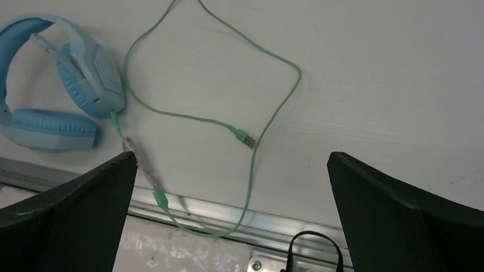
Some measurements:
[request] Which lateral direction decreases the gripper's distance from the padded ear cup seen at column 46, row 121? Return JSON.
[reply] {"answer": "left"}
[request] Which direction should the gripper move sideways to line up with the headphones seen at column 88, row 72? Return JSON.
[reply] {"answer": "left"}
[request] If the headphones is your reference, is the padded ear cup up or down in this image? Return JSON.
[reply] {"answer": "down"}
